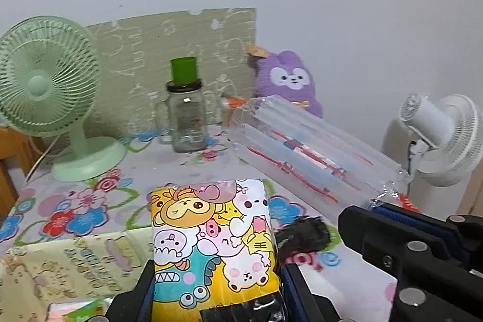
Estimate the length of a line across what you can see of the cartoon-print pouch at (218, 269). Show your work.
Actual size ≈ 4.4 cm
Opposite edges: (155, 276), (276, 264)
Size in pixels = √((276 − 155)² + (276 − 264)²) = 122 px
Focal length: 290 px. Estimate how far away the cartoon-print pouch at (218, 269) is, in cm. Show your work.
Depth = focal length × actual size / size in pixels = 290 × 4.4 / 122 = 10.5 cm
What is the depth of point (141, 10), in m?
0.546
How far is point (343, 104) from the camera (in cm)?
76.2
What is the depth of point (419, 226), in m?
0.096
